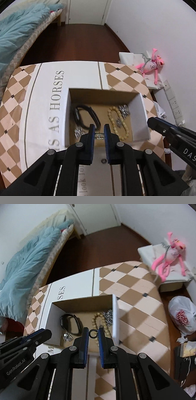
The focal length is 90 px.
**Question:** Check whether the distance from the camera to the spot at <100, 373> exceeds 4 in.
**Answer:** Yep.

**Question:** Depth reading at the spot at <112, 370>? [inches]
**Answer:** The camera is 6.9 in from the spot at <112, 370>.

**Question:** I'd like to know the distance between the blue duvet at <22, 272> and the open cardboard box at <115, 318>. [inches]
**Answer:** Just about 24.8 in.

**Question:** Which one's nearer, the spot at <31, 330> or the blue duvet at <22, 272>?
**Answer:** The spot at <31, 330>, by the look of it.

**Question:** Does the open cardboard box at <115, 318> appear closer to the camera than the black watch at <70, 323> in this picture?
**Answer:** Yep.

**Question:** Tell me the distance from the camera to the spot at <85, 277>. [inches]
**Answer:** Close to 13.9 in.

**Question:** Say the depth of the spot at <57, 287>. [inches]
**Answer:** Roughly 15.2 in.

